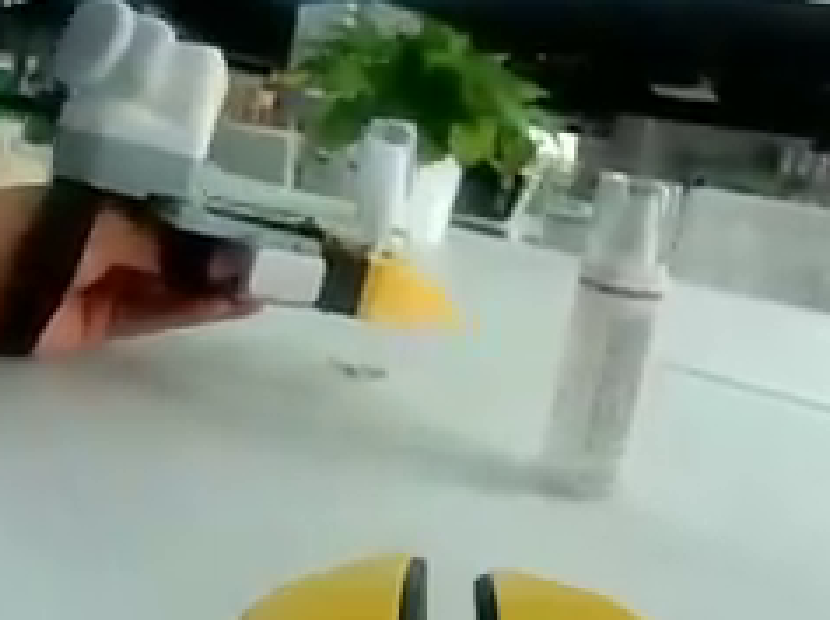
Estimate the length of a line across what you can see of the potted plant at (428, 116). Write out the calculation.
Physical size ≈ 27.7 cm
Edges: (341, 29), (482, 170)
Size in the image = √((482 − 341)² + (170 − 29)²) = 199 px
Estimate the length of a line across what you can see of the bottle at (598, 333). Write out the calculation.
Physical size ≈ 3.3 cm
Edges: (568, 327), (653, 346)
Size in the image = √((653 − 568)² + (346 − 327)²) = 87 px
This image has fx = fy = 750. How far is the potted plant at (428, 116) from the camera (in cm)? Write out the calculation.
Depth = focal length × physical size / size in the image = 750 × 27.7 / 199 = 104.4 cm
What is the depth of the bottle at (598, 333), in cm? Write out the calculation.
Depth = focal length × physical size / size in the image = 750 × 3.3 / 87 = 28.4 cm
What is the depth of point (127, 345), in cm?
34.8
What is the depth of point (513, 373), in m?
0.447
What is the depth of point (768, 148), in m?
5.563
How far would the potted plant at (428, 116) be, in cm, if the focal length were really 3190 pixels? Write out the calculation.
Depth = focal length × physical size / size in the image = 3190 × 27.7 / 199 = 444.0 cm
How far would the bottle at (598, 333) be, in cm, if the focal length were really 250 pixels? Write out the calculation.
Depth = focal length × physical size / size in the image = 250 × 3.3 / 87 = 9.5 cm
